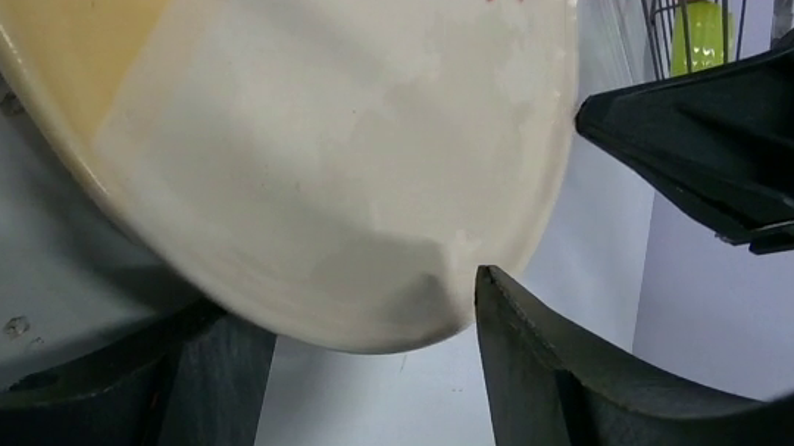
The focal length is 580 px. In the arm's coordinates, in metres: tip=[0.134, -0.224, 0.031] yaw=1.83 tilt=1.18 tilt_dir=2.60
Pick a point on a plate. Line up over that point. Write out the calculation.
Plate: at (297, 58)
Spot straight below the gripper: (354, 270)
Gap right in the picture ~ -0.004 m
Gap up in the picture ~ 0.054 m
Picture right, in the arm's axes = (cos(yaw), sin(yaw)) = (cos(1.83), sin(1.83)) = (-0.256, 0.967)
Picture up, in the arm's axes = (-sin(yaw), cos(yaw)) = (-0.967, -0.256)
Move = gap right * picture right + gap up * picture up = -0.004 * (-0.256, 0.967) + 0.054 * (-0.967, -0.256) = (-0.051, -0.018) m
Target = tip + move = (0.134, -0.224) + (-0.051, -0.018) = (0.083, -0.242) m
Distance to move = sqrt((-0.051)**2 + (-0.018)**2) = 0.054 m
Lined up already (within 0.02 m)? 0.054 >= 0.02, so no
